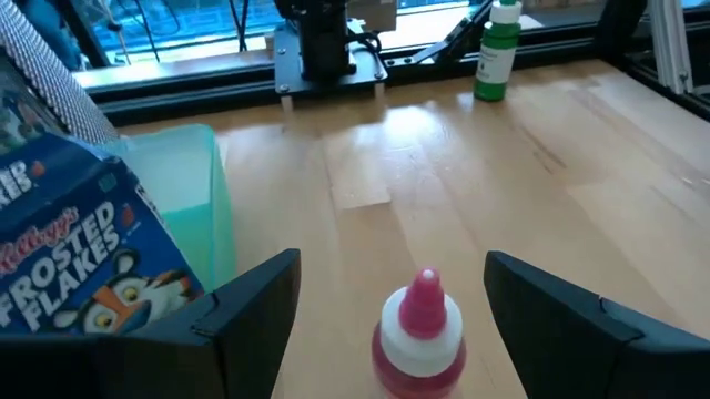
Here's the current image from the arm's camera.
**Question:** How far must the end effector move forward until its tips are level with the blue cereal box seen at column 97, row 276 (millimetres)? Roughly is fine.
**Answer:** About 38 mm.

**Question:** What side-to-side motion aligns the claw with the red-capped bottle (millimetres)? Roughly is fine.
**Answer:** Right 9 mm.

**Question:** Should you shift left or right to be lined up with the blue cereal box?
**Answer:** Left.

